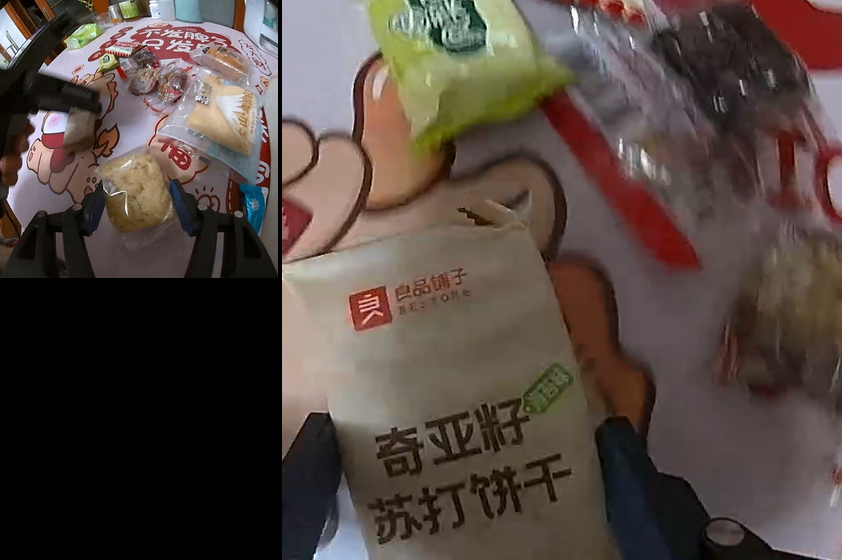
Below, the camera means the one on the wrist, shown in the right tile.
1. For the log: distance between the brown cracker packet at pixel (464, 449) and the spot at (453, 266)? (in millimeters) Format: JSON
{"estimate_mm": 39}
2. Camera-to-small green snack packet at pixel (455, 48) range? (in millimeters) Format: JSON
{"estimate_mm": 123}
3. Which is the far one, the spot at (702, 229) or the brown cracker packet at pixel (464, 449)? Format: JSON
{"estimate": "spot at (702, 229)"}
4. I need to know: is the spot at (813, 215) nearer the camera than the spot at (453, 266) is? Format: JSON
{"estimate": false}
